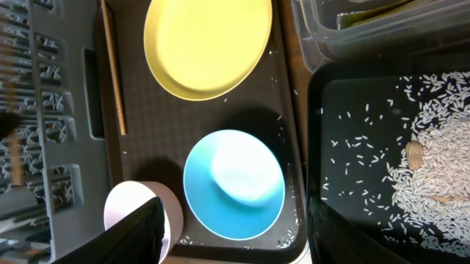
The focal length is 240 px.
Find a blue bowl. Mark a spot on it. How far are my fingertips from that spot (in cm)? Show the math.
Where the fingertips would meet: at (232, 218), depth ~ 9.5 cm
Blue bowl: at (233, 178), depth ~ 30.0 cm
Ahead = object depth - fingertip depth = 30.0 - 9.5 = 20.5 cm
Right of the fingertips ~ 0.1 cm
Down from the fingertips ~ 2.5 cm
Straight-line distance = sqrt(ahead**2 + right**2 + down**2) = sqrt(20.5**2 + 0.1**2 + 2.5**2) = 20.7 cm
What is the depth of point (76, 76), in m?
0.360
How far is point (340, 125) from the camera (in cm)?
25.3
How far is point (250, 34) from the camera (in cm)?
28.7
